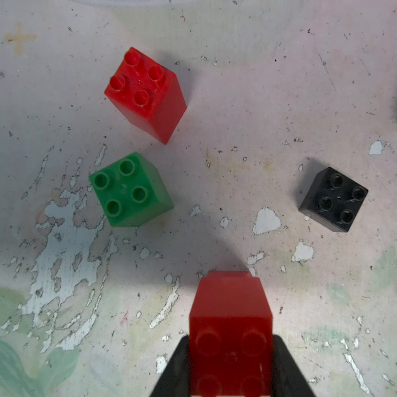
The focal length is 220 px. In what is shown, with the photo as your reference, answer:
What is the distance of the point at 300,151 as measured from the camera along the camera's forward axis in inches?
6.37

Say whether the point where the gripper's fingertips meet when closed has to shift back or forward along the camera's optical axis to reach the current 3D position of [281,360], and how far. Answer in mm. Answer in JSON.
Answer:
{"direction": "back", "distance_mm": 21}

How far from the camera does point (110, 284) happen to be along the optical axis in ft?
0.568

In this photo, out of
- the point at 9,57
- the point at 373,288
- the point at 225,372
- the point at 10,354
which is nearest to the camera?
the point at 225,372

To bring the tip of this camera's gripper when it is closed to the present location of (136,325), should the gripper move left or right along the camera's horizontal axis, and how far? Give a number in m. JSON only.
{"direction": "left", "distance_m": 0.059}

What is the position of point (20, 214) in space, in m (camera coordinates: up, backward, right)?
(-0.012, -0.188, -0.130)

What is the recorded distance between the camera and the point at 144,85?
0.467 ft

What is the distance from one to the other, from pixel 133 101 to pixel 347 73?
0.516 ft

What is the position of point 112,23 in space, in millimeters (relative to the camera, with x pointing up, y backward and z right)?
(125, -191, -64)

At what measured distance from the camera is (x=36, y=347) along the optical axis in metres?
0.176

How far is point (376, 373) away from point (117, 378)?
0.192 m

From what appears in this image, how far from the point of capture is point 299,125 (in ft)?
0.537

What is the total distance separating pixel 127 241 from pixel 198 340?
0.358 feet

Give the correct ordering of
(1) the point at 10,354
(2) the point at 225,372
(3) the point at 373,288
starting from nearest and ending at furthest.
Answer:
(2) the point at 225,372 → (3) the point at 373,288 → (1) the point at 10,354

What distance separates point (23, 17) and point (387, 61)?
0.925 feet

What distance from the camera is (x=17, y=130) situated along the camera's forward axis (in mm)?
194

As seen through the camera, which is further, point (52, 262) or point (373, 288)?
point (52, 262)

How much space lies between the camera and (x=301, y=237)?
15.6 centimetres

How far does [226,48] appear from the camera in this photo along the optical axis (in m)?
0.177

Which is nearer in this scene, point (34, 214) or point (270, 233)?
point (270, 233)

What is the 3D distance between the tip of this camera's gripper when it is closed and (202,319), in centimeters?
2.0

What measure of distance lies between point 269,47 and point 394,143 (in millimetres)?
118

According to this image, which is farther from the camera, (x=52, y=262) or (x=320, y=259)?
(x=52, y=262)

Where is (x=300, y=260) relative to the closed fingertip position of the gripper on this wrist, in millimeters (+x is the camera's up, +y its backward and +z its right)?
(12, -64, 62)

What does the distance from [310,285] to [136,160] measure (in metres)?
0.144

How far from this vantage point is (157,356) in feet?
0.536

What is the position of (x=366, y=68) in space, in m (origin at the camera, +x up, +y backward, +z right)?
(0.094, -0.160, 0.130)
